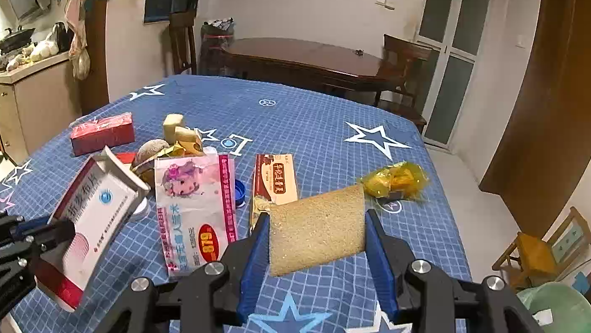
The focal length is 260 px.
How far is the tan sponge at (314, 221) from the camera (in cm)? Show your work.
Real span ~ 3.3 cm
Edge pixels: (309, 197), (324, 264)
Span in pixels = sqrt((324 - 309)**2 + (264 - 197)**2) = 69 px
Distance from the camera = focal length * real span / span in pixels = 260 * 3.3 / 69 = 12.4 cm
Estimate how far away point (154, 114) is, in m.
0.47
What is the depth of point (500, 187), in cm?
180.7
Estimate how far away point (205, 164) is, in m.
0.22
